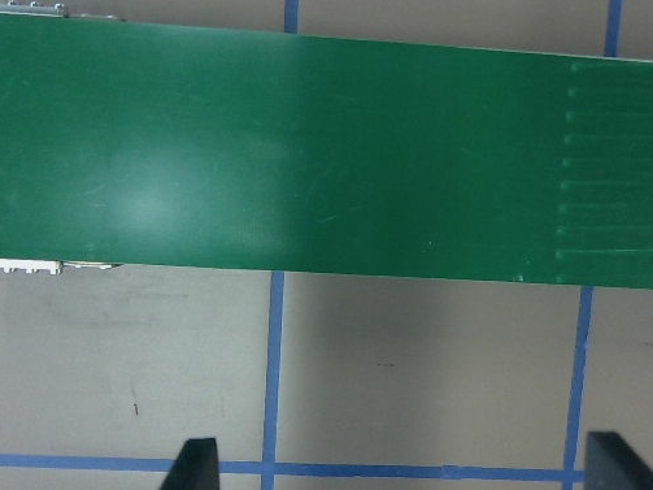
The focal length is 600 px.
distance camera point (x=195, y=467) 0.131 meters, roughly.
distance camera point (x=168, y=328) 0.464 meters, roughly.
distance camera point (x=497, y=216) 0.384 meters, roughly.
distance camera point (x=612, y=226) 0.386 meters, roughly.
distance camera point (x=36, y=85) 0.373 meters, roughly.
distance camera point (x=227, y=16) 0.437 meters, roughly.
